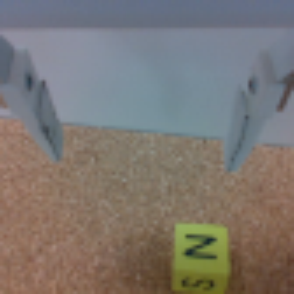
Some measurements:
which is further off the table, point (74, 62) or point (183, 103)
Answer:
Of point (74, 62) and point (183, 103), point (74, 62) is higher.
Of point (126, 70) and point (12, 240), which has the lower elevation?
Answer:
The one that's lower is point (12, 240).
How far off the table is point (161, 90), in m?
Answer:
Point (161, 90) is 0.025 metres above the table.
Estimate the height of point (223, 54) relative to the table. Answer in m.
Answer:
Point (223, 54) is 0.052 metres above the table.
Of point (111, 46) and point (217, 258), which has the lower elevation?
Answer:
Of point (111, 46) and point (217, 258), point (217, 258) is lower.
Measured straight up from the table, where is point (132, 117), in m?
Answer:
Relative to the table, the height of point (132, 117) is 0.000 metres.
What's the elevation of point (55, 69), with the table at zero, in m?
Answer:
Point (55, 69) is 0.033 metres above the table.
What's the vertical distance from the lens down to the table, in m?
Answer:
The lens's height over the table is 0.256 metres.
